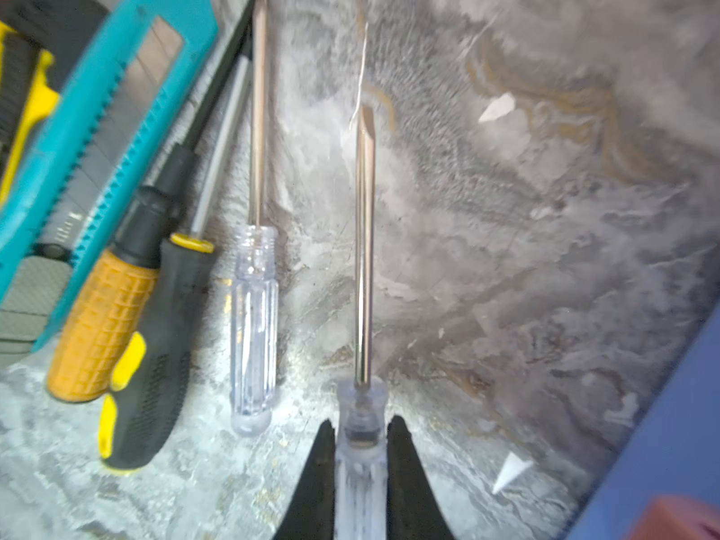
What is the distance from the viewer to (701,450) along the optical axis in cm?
9.6

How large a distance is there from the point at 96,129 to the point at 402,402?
143mm

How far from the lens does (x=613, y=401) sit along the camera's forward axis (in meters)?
0.120

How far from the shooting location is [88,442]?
0.435 ft

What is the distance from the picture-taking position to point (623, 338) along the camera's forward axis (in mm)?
116

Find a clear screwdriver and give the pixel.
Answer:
(363, 257)

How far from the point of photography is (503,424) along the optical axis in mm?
123

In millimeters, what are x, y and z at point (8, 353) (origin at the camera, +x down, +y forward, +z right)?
(30, 110, -132)

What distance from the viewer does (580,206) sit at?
111 millimetres

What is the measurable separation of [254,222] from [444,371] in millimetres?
92

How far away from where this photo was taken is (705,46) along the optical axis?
4.03 inches

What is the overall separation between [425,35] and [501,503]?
17.3 cm

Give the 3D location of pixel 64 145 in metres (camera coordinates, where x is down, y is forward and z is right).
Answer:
(-0.037, 0.093, -0.094)

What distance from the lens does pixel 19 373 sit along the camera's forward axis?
13.0 centimetres

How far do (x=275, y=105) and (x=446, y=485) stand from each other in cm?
15.7
